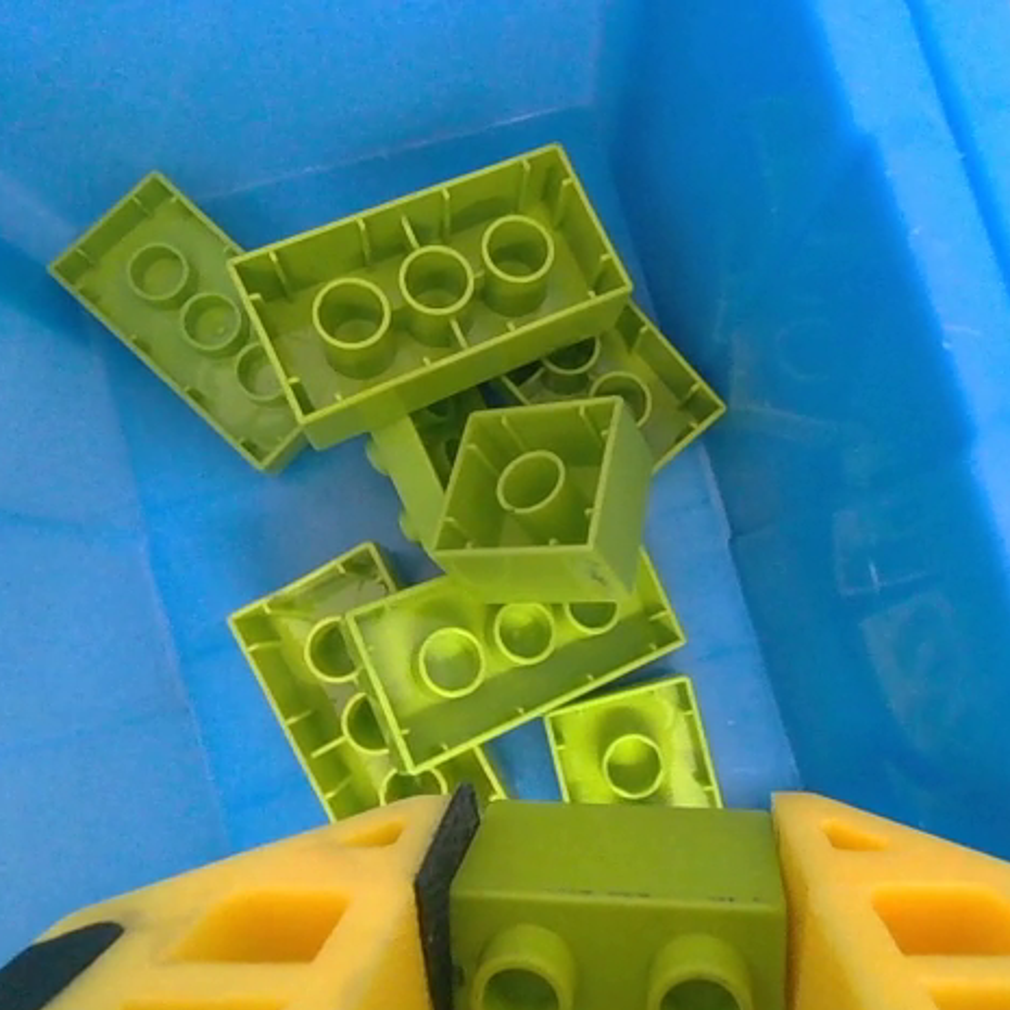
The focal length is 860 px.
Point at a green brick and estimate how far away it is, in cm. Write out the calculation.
Pixel: (624, 935)
Endpoints: (452, 922), (787, 922)
Size in the image = 787 - 452 = 335 px
Physical size ≈ 3.0 cm
Depth = focal length × physical size / size in the image = 860 × 3.0 / 335 = 7.7 cm
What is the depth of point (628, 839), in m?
0.08
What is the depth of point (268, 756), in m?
0.18
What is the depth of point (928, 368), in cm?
9.4
